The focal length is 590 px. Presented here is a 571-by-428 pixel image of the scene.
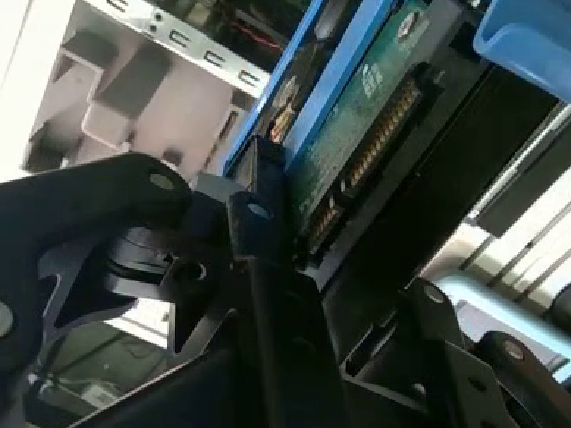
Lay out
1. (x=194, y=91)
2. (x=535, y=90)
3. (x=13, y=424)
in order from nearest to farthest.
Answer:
(x=13, y=424) → (x=535, y=90) → (x=194, y=91)

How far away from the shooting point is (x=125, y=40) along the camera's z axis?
49.3cm

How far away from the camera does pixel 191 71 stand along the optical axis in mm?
505

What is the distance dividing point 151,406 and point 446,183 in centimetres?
6.9

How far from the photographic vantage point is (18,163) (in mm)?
565

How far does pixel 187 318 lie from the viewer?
4.27 inches

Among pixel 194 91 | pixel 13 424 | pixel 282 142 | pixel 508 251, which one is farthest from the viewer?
pixel 508 251

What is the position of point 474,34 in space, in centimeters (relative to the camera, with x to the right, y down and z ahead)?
(3.2, -3.1, 10.0)

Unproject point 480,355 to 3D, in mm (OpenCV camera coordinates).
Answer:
(41, 30, 121)

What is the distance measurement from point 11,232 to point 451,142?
0.07 m

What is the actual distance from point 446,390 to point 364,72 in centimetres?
7.2

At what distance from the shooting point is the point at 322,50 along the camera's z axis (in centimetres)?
17.0

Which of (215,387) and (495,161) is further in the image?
(495,161)

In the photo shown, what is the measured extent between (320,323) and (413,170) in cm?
3.8

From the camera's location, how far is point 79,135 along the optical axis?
53.7cm

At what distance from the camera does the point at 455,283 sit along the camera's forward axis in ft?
1.92

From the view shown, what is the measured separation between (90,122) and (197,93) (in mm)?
148

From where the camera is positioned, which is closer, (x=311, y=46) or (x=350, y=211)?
(x=350, y=211)

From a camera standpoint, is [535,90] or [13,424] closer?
[13,424]

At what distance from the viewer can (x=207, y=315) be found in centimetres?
10.1

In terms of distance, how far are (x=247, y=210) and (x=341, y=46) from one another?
56 millimetres

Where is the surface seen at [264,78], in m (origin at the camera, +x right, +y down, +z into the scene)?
(-0.012, -0.078, 0.337)

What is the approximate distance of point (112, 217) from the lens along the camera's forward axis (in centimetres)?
9.6
